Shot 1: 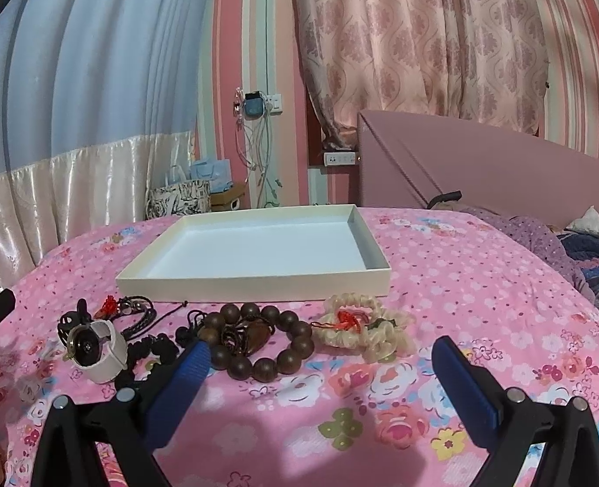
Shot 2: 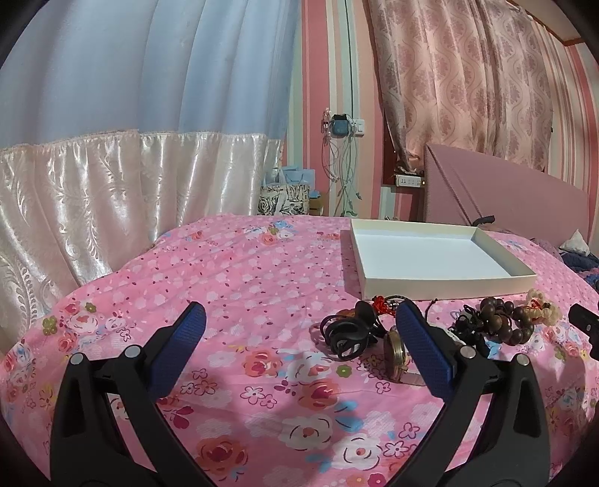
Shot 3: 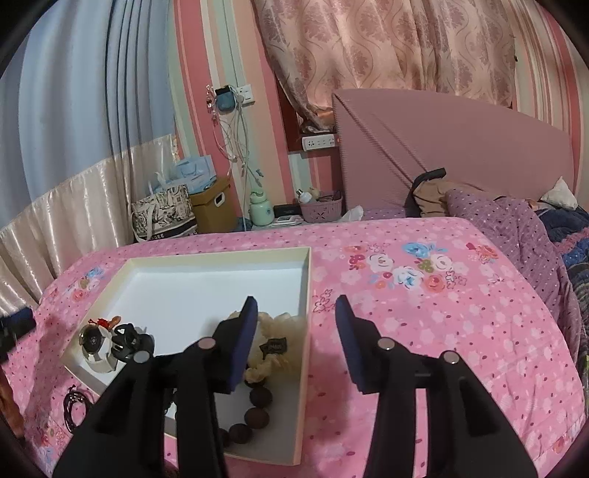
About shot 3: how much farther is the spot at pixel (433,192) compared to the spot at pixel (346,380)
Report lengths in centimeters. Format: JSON {"value_cm": 62.3}
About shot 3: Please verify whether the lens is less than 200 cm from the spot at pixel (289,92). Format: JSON {"value": true}
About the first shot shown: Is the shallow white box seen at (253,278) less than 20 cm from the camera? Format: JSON {"value": false}
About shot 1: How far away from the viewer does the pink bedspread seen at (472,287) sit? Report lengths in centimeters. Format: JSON {"value_cm": 26.4}
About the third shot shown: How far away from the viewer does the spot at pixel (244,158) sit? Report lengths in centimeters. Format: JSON {"value_cm": 99.7}
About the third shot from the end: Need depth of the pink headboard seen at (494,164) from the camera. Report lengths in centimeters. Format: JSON {"value_cm": 102.6}
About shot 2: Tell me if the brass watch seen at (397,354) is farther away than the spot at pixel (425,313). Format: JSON {"value": false}
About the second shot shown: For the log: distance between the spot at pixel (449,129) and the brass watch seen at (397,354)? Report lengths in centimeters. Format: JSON {"value_cm": 133.6}
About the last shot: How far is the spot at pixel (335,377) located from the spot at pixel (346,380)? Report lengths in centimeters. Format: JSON {"value_cm": 1.0}
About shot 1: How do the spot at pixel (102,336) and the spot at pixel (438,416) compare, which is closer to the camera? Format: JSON {"value": "spot at pixel (438,416)"}
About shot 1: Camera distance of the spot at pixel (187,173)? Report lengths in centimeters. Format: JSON {"value_cm": 122.8}
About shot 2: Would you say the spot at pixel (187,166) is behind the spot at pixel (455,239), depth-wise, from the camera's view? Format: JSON {"value": true}
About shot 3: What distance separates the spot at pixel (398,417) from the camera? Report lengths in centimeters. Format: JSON {"value_cm": 4.1}
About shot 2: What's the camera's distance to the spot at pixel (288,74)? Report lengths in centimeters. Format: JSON {"value_cm": 101.7}
